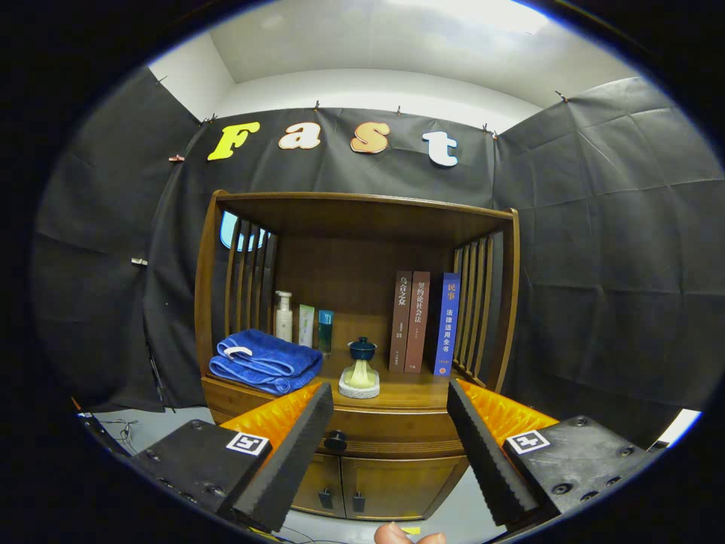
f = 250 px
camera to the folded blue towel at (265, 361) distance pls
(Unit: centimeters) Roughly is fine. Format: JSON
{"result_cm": 40}

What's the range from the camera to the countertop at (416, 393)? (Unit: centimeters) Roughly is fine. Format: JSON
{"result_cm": 41}

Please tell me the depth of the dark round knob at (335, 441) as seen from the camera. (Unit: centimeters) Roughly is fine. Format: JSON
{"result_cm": 31}

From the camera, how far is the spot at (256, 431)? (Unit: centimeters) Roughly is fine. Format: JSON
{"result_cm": 8}

